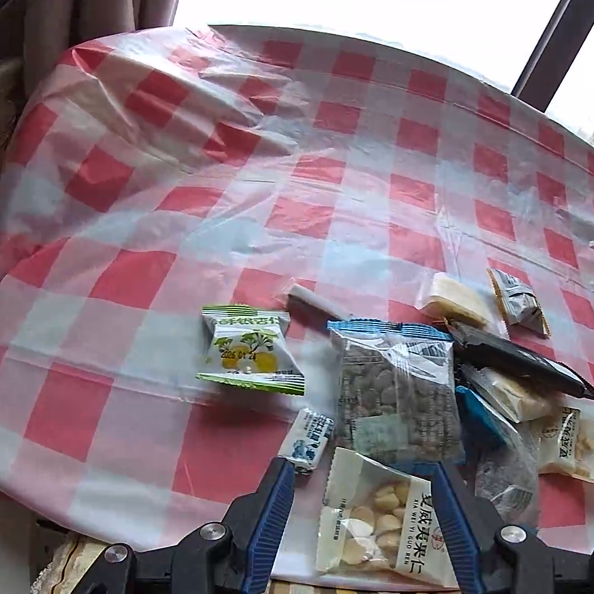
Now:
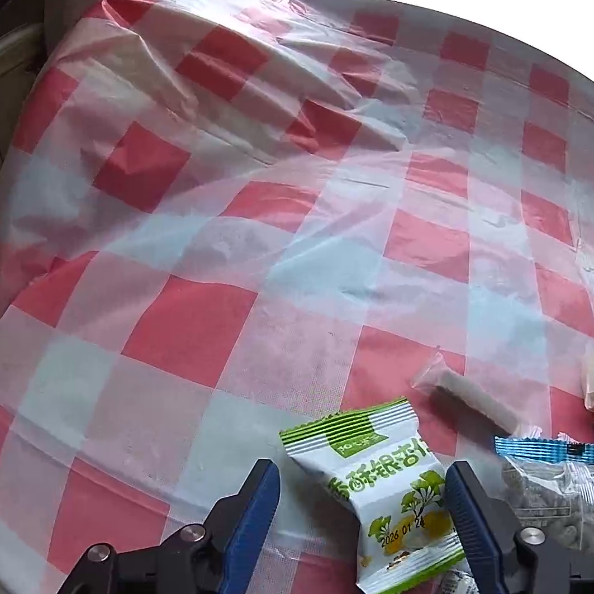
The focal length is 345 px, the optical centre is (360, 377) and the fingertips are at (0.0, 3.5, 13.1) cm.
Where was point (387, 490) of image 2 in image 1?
[236, 329]
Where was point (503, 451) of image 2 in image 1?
[332, 327]
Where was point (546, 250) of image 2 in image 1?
[404, 214]
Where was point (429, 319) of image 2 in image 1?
[292, 262]
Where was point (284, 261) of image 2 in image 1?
[195, 234]
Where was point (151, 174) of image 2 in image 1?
[106, 184]
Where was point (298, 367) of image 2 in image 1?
[200, 294]
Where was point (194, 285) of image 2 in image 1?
[136, 253]
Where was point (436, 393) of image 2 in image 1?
[289, 300]
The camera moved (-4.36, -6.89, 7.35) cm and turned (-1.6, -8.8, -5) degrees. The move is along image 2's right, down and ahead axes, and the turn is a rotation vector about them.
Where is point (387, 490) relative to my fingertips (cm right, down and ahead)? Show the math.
In image 1: (236, 329)
Lens distortion: small
With the camera's turn undone = (236, 329) rotated by (1.6, 8.8, 5) degrees = (297, 313)
Shift in y = 313 − 490 = -177 px
Pixels from centre = 313 − 377 = -64 px
Depth = (focal length × move down − pixels from centre × move ahead) ÷ shift = (345 × (-6.89) − (-64) × 7.35) ÷ (-177) = (-2377.05 − (-470.4)) ÷ (-177) = -1906.65 ÷ (-177) = 10.8 cm
Right of the camera ≈ 0.9 cm
Down from the camera ≈ 3.7 cm
Offset = (right, down, depth) − fingertips = (0.9, 3.7, 10.8) − (0.0, 3.5, 13.1) = (0.9, 0.2, -2.3) cm
Would closing now pinch that exact spot? yes
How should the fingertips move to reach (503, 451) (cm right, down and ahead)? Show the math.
In image 1: (332, 327)
Lens distortion: noticeable, but triangulation still works here
With the camera's turn undone = (332, 327) rotated by (1.6, 8.8, 5) degrees = (390, 317)
Shift in y = 317 − 451 = -134 px
Pixels from centre = 317 − 377 = -60 px
Depth = (focal length × move down − pixels from centre × move ahead) ÷ shift = (345 × (-6.89) − (-60) × 7.35) ÷ (-134) = (-2377.05 − (-441)) ÷ (-134) = -1936.05 ÷ (-134) = 14.4 cm
Right of the camera ≈ 6.5 cm
Down from the camera ≈ 3.4 cm
Offset = (right, down, depth) − fingertips = (6.5, 3.4, 14.4) − (0.0, 3.5, 13.1) = (6.5, -0.1, 1.3) cm
Would closing now pinch that exact spot? no
